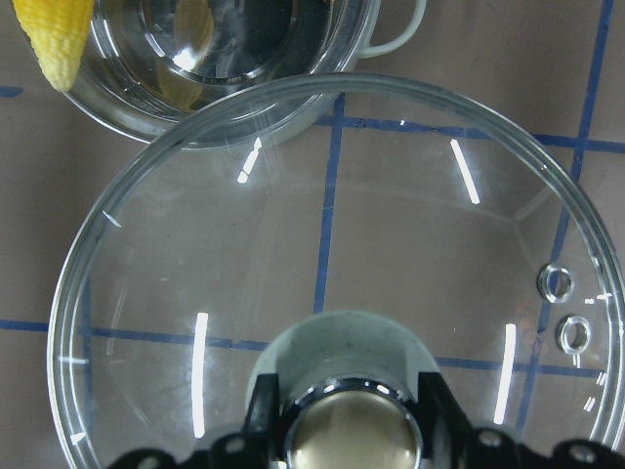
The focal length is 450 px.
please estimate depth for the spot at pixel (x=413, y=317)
47.5 centimetres.

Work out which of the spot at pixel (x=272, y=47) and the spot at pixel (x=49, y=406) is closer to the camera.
The spot at pixel (x=272, y=47).

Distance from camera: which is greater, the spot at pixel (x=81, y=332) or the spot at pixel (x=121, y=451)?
The spot at pixel (x=121, y=451).

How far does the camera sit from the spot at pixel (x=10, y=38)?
42.4 centimetres.

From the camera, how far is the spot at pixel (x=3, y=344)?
48.6 centimetres.

